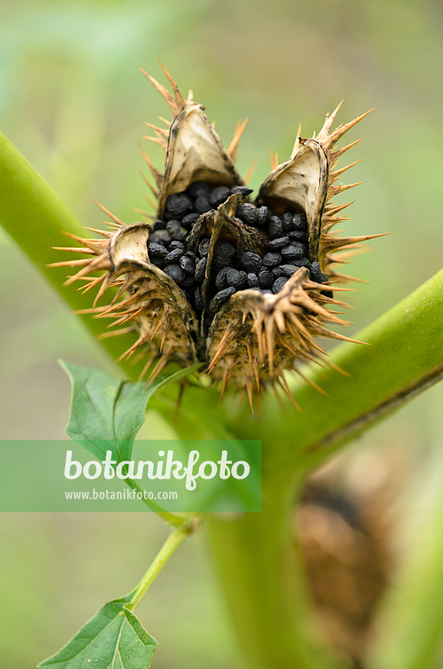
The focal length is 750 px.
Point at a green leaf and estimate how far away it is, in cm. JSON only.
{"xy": [110, 409], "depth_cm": 12.0}
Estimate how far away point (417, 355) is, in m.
0.117
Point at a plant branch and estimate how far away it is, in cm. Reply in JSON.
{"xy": [159, 562], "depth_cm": 11.7}
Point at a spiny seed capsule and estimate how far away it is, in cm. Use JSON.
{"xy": [226, 255], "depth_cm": 11.1}
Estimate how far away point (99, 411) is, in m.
0.121
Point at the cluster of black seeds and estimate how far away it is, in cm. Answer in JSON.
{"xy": [225, 252], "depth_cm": 11.1}
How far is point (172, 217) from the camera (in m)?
0.120
